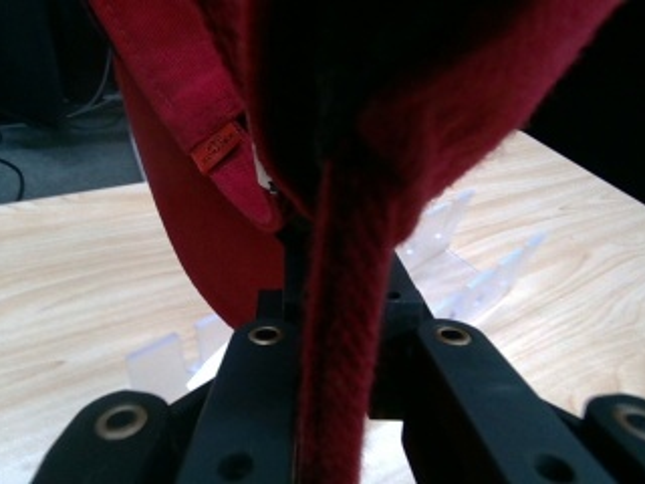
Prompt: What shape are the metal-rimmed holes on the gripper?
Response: The metal-rimmed holes are round.

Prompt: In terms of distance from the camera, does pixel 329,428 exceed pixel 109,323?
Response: No.

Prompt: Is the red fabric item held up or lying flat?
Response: The red fabric item is held up by the gripper.

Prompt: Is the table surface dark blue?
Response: No, the table surface is a light wood colour.

